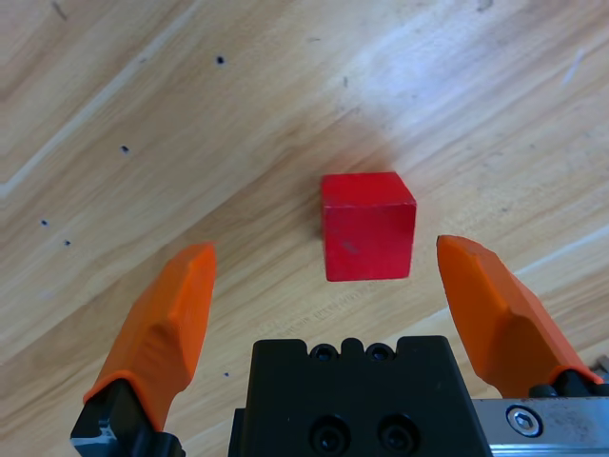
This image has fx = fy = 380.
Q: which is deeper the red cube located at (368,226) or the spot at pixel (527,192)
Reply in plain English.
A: Measured from the camera, the farther of the red cube located at (368,226) and the spot at pixel (527,192) is the spot at pixel (527,192).
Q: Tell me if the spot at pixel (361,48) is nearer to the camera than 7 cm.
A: No
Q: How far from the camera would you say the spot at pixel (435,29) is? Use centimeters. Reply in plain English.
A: The range from the camera to the spot at pixel (435,29) is 16.5 cm.
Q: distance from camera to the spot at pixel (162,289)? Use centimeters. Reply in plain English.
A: The spot at pixel (162,289) lies at roughly 10.5 cm from the camera.
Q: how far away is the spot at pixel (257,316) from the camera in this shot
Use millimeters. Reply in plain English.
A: The depth of the spot at pixel (257,316) is 243 mm.
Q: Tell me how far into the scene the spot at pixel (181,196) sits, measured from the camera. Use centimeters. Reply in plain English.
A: The range from the camera to the spot at pixel (181,196) is 20.3 cm.
